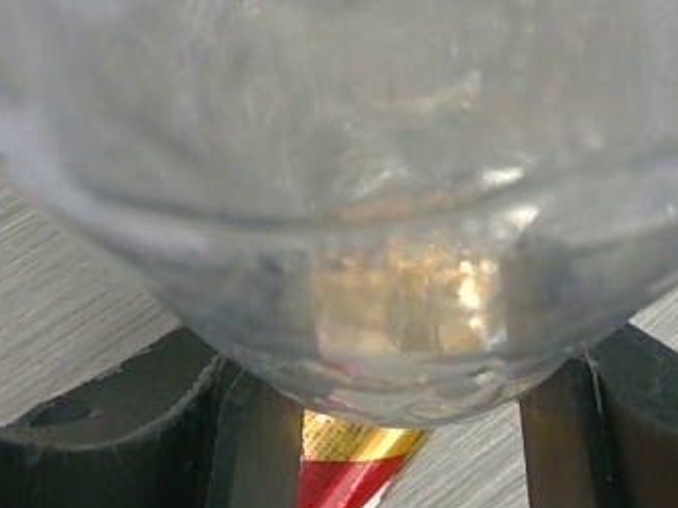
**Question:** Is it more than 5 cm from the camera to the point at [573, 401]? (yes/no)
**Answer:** yes

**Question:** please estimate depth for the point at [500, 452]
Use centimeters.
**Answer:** roughly 33.6 cm

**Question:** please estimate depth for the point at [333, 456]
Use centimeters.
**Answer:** roughly 27.0 cm

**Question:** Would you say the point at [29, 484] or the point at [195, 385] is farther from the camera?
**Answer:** the point at [195, 385]

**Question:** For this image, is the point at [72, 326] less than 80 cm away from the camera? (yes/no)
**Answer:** yes

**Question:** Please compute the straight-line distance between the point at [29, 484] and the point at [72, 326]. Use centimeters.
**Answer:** roughly 29.1 cm

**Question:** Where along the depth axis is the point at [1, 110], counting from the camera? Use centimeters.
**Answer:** roughly 33.8 cm

